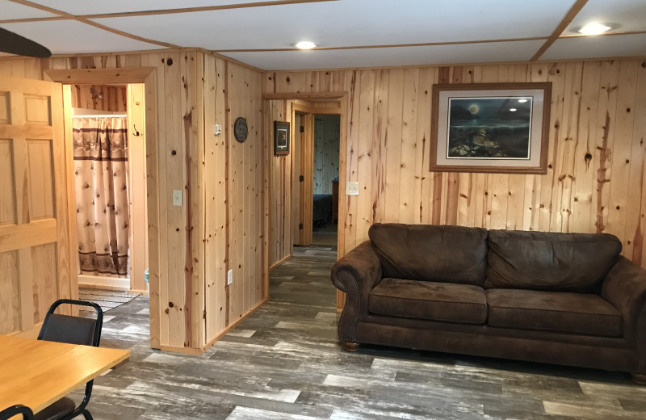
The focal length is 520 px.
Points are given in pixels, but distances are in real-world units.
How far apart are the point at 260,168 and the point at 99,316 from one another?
275 centimetres

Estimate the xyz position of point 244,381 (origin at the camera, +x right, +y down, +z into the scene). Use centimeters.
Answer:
(-52, 113, 345)

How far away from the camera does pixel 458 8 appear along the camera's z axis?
2652mm

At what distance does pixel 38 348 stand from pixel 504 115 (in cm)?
377

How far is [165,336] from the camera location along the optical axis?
3992 mm

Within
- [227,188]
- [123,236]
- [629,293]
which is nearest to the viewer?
[629,293]

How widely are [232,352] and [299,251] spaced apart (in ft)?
12.2

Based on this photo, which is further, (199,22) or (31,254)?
(31,254)

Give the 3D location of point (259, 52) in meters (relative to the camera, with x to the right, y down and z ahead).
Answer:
(-0.47, -1.17, 3.87)

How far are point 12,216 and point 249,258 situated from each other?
193cm

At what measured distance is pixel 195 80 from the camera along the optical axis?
3.71 metres

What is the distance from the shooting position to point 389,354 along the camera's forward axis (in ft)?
12.9

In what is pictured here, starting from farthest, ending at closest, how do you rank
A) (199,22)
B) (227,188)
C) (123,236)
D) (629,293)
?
1. (123,236)
2. (227,188)
3. (629,293)
4. (199,22)

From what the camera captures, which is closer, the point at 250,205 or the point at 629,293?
the point at 629,293

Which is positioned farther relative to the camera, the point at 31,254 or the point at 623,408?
the point at 31,254

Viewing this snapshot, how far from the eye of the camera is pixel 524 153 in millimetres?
4387

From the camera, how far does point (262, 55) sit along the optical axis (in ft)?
13.1

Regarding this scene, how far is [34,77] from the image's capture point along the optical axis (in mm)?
4152

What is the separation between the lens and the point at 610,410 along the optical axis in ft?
10.2

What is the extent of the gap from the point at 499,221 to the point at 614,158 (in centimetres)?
102

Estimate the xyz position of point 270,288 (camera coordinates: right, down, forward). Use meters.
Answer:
(-0.57, 0.86, 5.68)

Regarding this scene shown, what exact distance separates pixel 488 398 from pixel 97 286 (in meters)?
4.17

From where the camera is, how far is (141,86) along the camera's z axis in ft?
16.7
